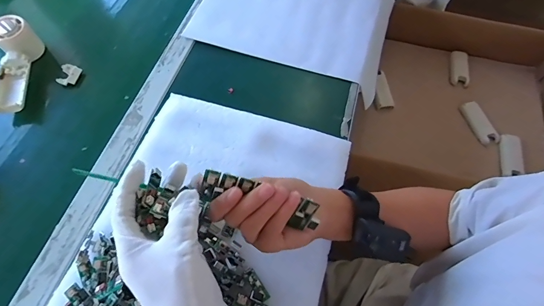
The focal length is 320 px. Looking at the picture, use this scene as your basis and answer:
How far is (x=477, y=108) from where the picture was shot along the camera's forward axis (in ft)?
2.363

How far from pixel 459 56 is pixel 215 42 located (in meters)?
0.618

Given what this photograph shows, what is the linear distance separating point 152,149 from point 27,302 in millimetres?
225

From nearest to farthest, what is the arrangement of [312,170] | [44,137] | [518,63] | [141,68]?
1. [312,170]
2. [44,137]
3. [141,68]
4. [518,63]

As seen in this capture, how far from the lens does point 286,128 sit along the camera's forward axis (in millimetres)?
462

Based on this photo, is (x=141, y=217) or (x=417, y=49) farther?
(x=417, y=49)

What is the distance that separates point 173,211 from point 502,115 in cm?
75.6

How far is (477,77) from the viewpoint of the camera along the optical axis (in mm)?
773

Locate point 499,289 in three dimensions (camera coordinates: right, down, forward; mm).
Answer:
(185, 111, 260)

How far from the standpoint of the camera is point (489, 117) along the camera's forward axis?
710mm

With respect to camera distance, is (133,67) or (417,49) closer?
(133,67)

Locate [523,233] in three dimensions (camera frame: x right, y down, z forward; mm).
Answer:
(209, 67, 266)

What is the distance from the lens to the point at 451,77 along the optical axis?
2.533 ft

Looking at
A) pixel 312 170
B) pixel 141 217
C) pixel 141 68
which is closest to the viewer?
pixel 141 217

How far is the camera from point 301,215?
0.298 metres

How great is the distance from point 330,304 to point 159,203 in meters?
0.370

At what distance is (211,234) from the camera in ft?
1.230

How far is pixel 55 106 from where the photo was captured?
1.654 feet

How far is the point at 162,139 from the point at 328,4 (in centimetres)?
41.3

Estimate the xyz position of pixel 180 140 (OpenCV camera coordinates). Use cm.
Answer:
(-12.6, -1.7, 44.6)

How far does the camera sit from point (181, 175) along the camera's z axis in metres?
0.307

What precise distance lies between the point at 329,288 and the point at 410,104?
0.453m

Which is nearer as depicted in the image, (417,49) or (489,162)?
(489,162)
